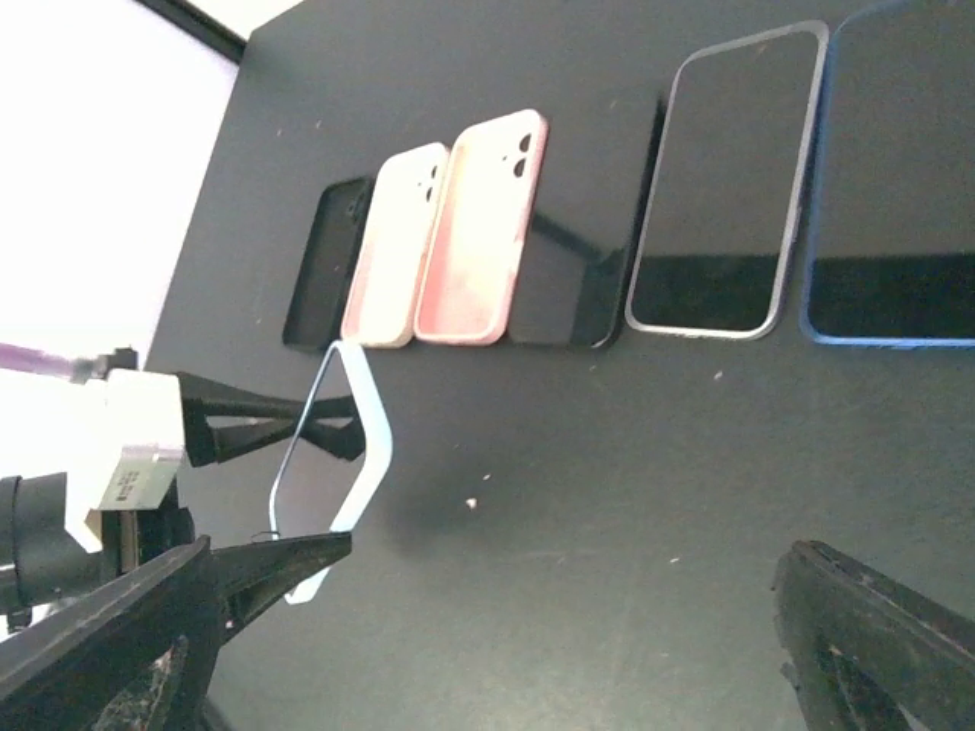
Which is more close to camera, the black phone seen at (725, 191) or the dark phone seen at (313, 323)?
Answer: black phone
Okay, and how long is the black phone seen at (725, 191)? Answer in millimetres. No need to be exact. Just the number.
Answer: 151
